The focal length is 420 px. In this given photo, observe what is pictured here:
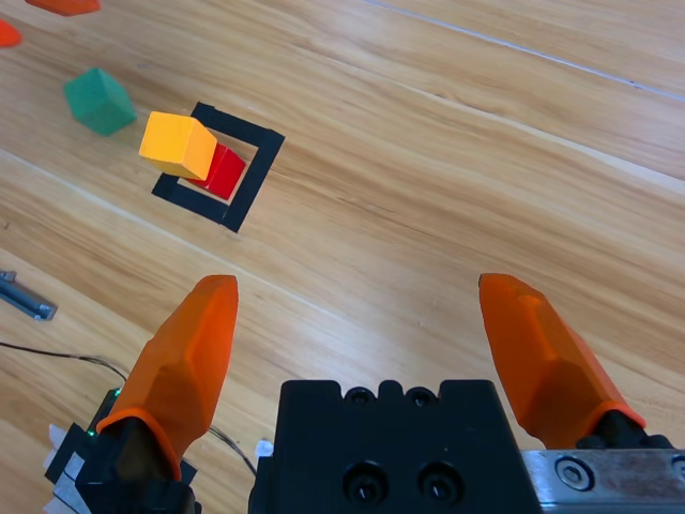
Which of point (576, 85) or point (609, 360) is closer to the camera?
point (609, 360)

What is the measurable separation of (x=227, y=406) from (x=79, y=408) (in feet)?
0.490

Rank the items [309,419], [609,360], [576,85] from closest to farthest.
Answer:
[309,419] → [609,360] → [576,85]

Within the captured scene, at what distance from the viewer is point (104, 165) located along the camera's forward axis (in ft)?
1.400

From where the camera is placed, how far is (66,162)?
1.427 feet

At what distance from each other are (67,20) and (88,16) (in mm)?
25

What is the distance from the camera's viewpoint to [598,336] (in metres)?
0.331

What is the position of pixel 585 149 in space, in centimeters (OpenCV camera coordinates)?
(20.6, -9.8, 35.1)

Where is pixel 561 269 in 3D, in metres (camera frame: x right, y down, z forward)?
(0.180, 0.003, 0.342)

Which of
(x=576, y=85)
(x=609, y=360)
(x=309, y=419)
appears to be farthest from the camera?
(x=576, y=85)

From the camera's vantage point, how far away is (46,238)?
0.426m

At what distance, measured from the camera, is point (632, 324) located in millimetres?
328

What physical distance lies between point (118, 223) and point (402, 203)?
0.280 m

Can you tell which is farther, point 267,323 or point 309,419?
point 267,323

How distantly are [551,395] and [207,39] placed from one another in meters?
0.460

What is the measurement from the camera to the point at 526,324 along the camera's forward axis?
111 mm

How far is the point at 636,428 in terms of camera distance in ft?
0.277

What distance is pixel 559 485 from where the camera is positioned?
0.231 feet

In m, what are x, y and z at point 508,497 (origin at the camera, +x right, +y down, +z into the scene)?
(0.025, 0.034, 0.062)

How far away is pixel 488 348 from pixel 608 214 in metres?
0.147

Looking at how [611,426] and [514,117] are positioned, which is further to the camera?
[514,117]

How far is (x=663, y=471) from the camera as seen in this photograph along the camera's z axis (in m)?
0.073

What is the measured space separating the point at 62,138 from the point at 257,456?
382mm
